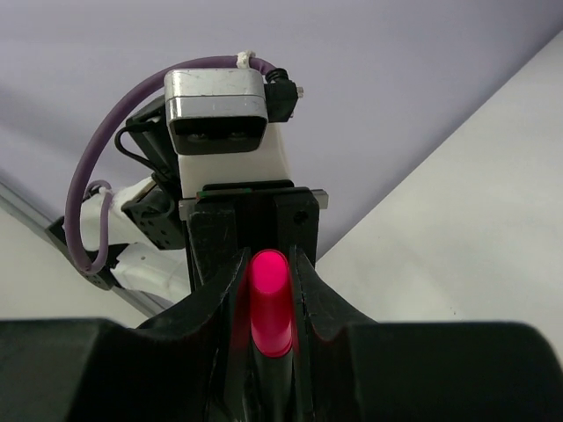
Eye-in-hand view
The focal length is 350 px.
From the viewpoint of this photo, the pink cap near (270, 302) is 11 cm away.
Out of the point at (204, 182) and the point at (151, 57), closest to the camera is the point at (204, 182).
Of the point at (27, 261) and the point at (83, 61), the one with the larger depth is the point at (27, 261).
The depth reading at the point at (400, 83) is 66 cm.
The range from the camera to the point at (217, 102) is 14 cm.
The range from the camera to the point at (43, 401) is 3 cm.
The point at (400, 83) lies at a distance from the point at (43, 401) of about 73 cm.
